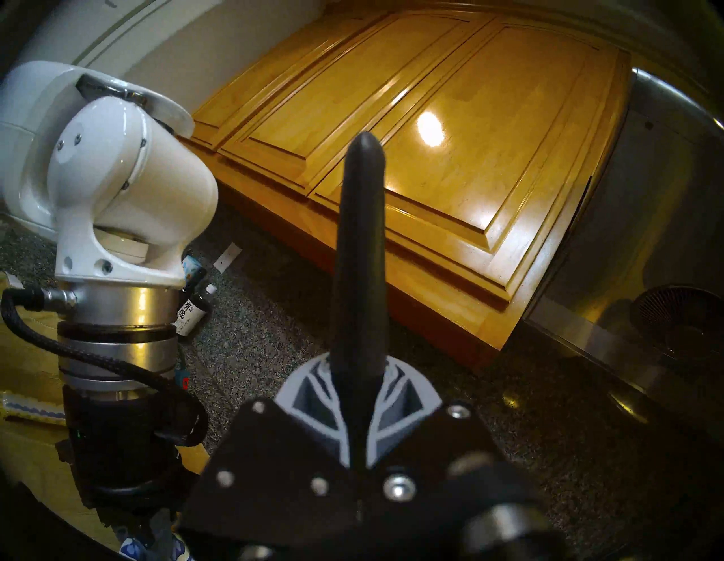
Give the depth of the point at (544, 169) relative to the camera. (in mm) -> roughly 415 millimetres
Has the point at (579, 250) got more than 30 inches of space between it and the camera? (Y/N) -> N
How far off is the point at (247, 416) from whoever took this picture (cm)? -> roughly 7.4 centimetres
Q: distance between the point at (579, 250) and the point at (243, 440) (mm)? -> roughly 501 millimetres
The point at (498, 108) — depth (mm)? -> roughly 505 millimetres
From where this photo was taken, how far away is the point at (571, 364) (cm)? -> roughly 52.9 centimetres
